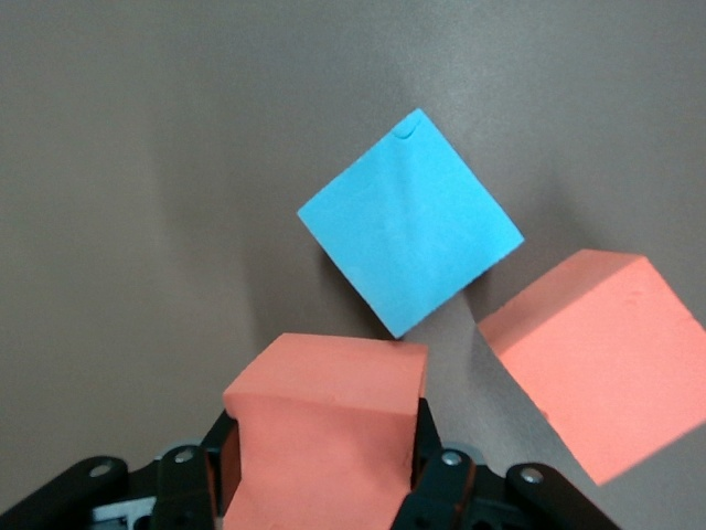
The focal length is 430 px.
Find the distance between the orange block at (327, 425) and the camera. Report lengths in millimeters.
About 126 millimeters from the camera.

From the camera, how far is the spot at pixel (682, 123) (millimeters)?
The camera is 195 millimeters from the spot at pixel (682, 123).

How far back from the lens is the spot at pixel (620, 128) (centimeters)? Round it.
Depth: 20 centimeters.

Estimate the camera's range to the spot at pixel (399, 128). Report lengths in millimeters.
Its depth is about 154 millimeters.

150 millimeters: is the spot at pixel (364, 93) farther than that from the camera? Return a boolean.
True

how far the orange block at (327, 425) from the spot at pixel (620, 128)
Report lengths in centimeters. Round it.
Just about 19 centimeters.

